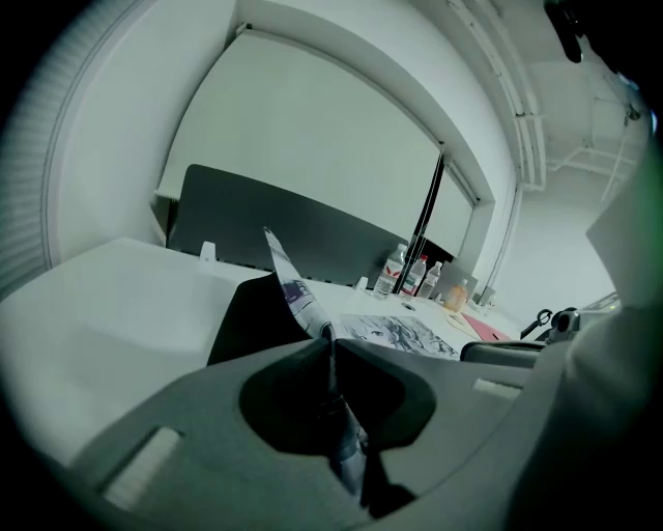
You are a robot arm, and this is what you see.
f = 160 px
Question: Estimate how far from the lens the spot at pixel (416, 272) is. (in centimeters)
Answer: 66.0 cm.

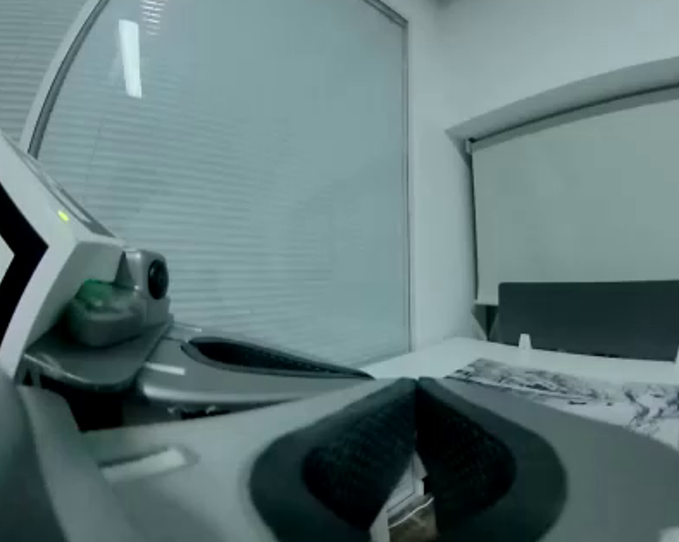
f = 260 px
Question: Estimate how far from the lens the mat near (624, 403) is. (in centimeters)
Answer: 31.5 cm.

